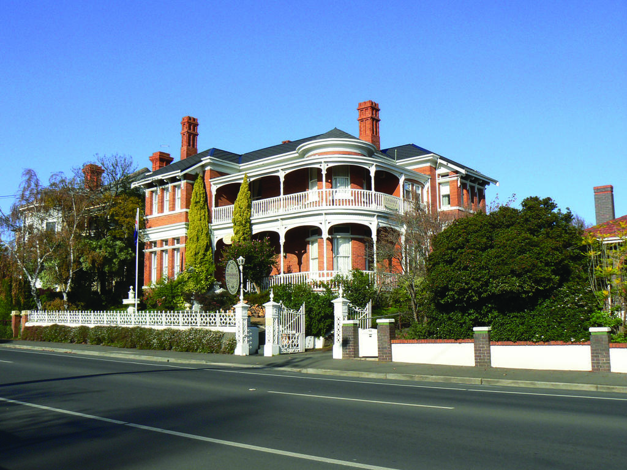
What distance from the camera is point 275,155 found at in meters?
34.8

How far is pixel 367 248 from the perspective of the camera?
3041 centimetres

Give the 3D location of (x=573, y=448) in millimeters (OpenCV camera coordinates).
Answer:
(2882, 2366, 6414)

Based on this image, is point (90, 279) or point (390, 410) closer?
point (390, 410)

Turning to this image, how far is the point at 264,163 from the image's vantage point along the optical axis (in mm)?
34500

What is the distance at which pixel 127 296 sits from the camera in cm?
3906

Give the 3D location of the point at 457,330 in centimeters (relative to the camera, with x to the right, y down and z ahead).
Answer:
(450, 297, 1806)

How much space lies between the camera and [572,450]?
6309 millimetres

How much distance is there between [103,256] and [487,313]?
24.8 m

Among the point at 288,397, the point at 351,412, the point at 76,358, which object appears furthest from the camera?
the point at 76,358

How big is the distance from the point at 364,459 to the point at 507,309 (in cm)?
1258

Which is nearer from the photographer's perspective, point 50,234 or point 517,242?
point 517,242

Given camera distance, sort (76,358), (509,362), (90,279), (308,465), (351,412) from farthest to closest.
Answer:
(90,279)
(76,358)
(509,362)
(351,412)
(308,465)

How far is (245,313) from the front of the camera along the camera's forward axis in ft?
70.5

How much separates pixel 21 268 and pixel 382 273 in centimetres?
2127

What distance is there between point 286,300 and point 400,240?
7.04m

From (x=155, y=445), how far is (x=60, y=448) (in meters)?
1.06

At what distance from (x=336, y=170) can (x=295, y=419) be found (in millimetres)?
24886

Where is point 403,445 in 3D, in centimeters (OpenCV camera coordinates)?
(102, 238, 656)

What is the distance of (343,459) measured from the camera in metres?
5.93

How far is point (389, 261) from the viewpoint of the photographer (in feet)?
94.3

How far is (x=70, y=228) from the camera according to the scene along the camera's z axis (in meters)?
34.4

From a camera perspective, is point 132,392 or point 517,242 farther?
point 517,242
